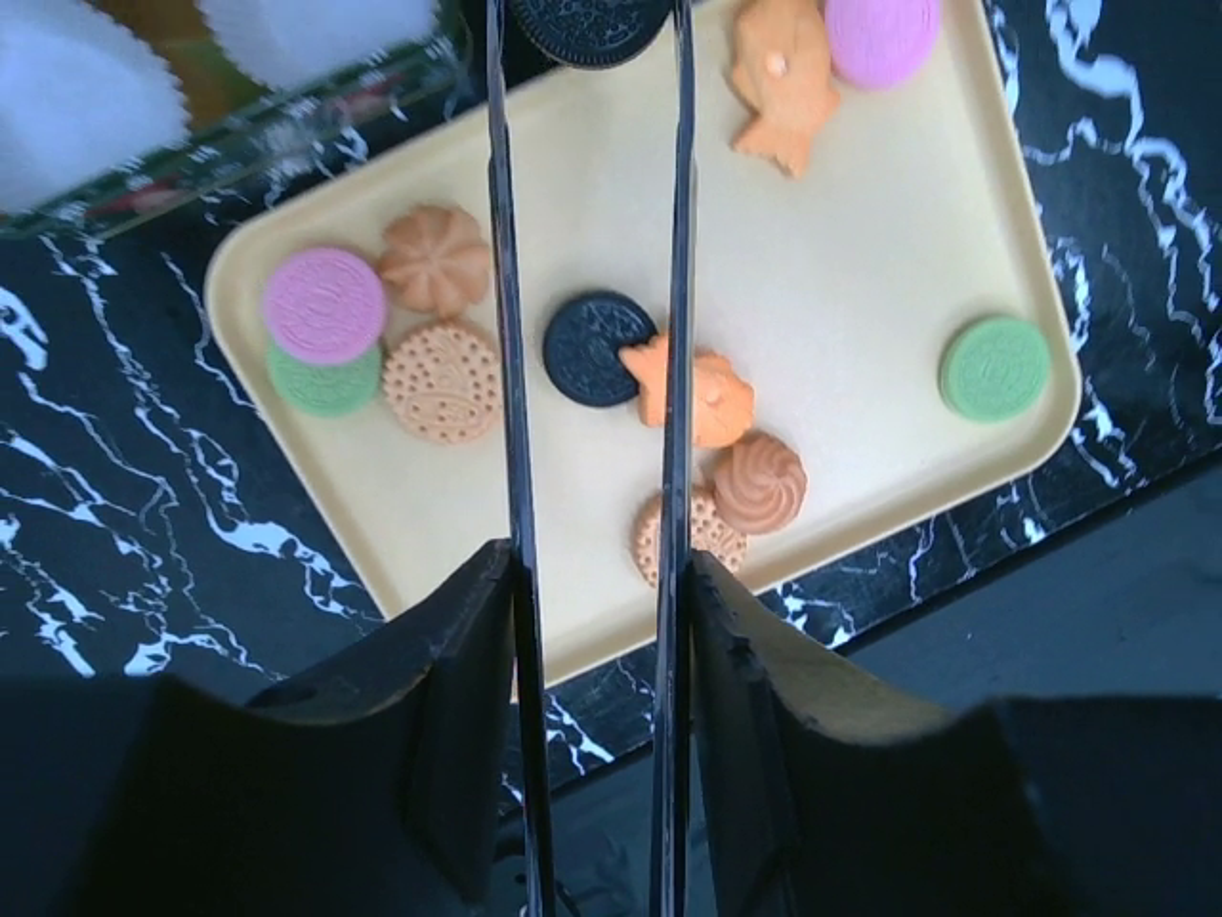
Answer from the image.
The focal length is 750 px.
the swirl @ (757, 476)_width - 3.9 cm
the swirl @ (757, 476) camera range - 30.0 cm
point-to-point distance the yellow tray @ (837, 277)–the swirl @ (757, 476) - 8.7 cm
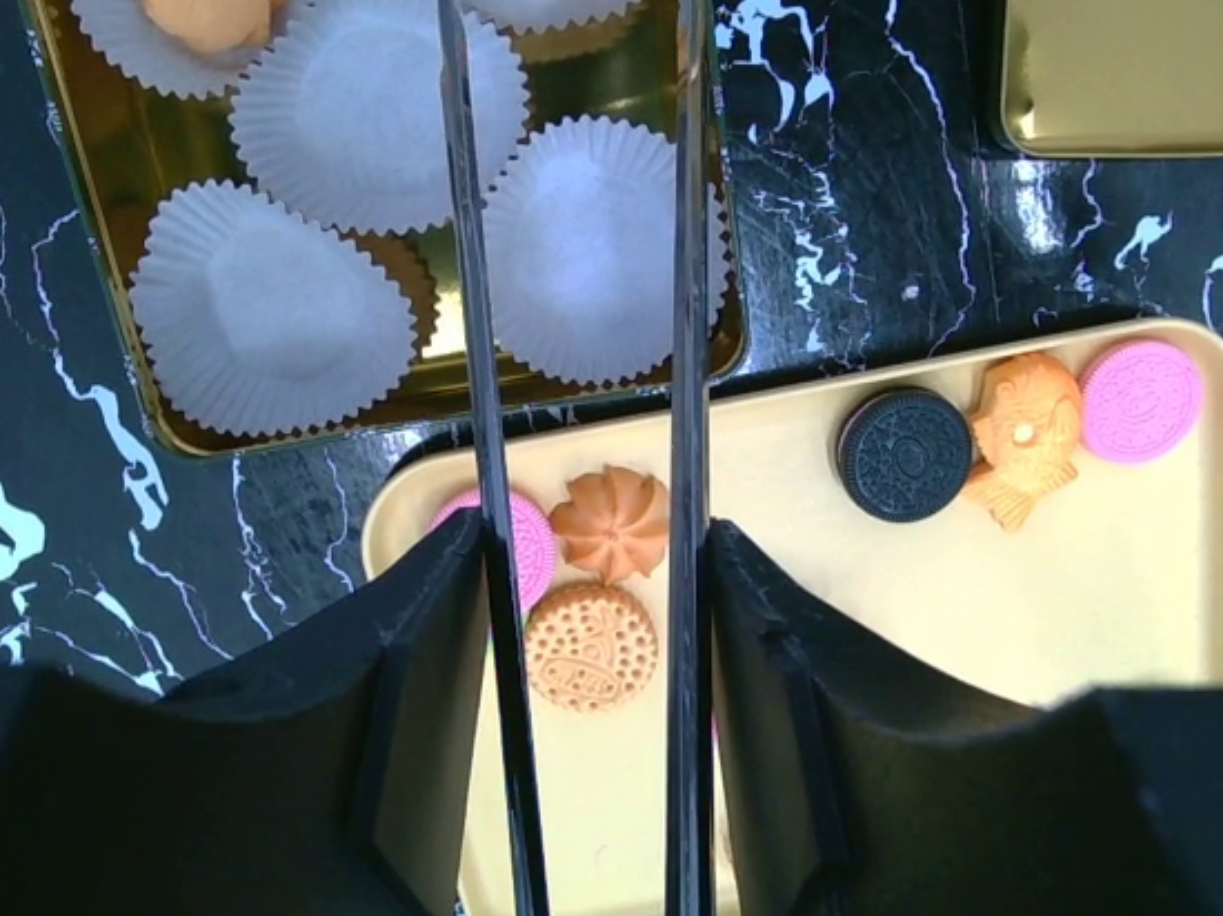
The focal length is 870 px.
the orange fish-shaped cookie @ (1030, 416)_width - 3.3 cm
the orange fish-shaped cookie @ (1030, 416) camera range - 28.5 cm
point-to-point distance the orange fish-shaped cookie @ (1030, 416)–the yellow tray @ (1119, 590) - 9.1 cm
